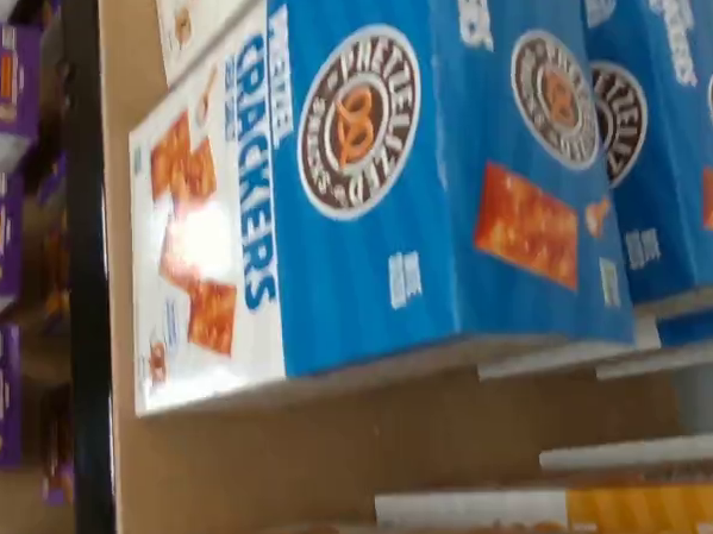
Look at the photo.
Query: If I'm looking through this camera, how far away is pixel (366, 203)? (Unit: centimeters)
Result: 20.4
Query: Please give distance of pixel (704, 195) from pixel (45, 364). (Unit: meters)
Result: 0.873
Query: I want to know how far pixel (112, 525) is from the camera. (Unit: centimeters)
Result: 32.3
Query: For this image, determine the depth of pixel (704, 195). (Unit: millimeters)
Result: 256
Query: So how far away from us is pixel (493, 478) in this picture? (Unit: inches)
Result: 17.8
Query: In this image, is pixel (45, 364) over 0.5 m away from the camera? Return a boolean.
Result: true
